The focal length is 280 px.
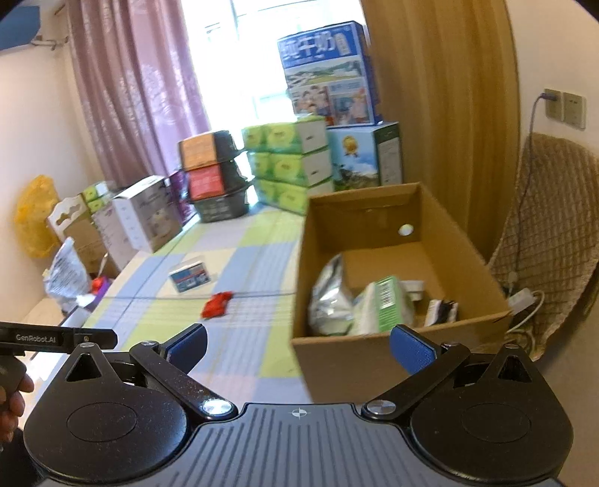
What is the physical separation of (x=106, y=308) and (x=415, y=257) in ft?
2.332

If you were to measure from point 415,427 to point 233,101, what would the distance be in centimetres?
193.0

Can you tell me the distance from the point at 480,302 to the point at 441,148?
2.139ft

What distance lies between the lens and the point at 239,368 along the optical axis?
0.381m

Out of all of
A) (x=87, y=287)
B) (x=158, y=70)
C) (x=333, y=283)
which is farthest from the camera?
(x=158, y=70)

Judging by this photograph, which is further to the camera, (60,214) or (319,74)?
(60,214)

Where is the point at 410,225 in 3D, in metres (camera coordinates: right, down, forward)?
(0.224, -0.069, 0.531)

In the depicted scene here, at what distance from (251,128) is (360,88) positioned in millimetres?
317

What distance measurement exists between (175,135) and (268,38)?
893mm

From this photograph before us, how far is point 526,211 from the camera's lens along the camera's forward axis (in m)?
0.636

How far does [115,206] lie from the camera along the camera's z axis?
2.333ft

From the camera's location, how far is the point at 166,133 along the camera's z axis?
5.053 feet

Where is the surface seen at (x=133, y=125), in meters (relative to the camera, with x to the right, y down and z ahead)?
(-1.112, -0.904, 1.489)

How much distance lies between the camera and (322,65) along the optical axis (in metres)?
0.580

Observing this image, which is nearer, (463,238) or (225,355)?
(463,238)

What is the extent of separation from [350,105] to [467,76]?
0.416 m

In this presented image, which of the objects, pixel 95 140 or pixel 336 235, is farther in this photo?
pixel 95 140

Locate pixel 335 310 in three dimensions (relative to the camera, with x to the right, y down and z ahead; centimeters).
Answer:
(4.6, 6.3, 34.4)

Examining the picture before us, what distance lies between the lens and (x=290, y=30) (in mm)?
1363

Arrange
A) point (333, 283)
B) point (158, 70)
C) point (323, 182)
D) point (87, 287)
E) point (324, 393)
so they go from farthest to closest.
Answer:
point (158, 70), point (87, 287), point (323, 182), point (333, 283), point (324, 393)

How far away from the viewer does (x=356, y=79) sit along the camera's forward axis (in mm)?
572

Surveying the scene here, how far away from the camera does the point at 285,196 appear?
757 millimetres

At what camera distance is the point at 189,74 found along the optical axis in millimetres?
1308
